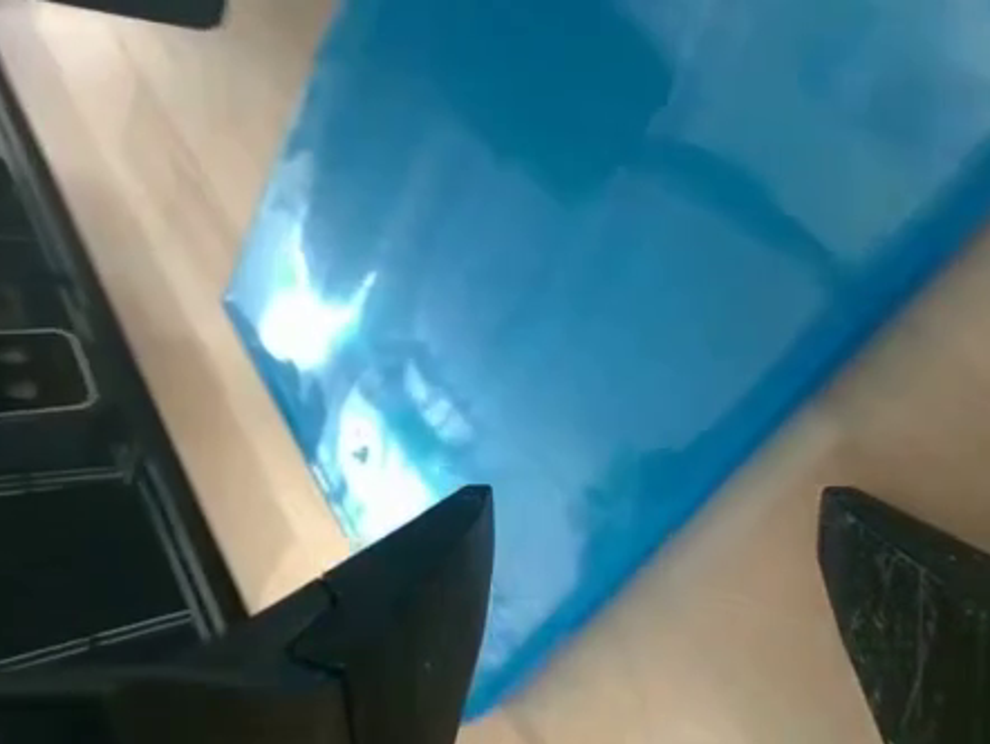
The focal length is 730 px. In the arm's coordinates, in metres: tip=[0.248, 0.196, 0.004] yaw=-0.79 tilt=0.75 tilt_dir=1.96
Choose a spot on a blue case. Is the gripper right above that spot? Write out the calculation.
Blue case: pixel (617, 200)
Spot straight below the gripper: (723, 506)
Offset right in the image: about -0.020 m
Offset up in the image: about 0.052 m
Image right, in the arm's axes = (cos(yaw), sin(yaw)) = (cos(-0.79), sin(-0.79)) = (0.704, -0.710)
Image up, in the arm's axes = (-sin(yaw), cos(yaw)) = (0.710, 0.704)
Move = offset right * image right + offset up * image up = -0.020 * (0.704, -0.710) + 0.052 * (0.710, 0.704) = (0.023, 0.051) m
Goal = tip + move = (0.248, 0.196) + (0.023, 0.051) = (0.271, 0.247) m
Distance to move = sqrt(0.023^2 + 0.051^2) = 0.056 m
Lined up (within 0.02 m)? 0.056 >= 0.02, so no
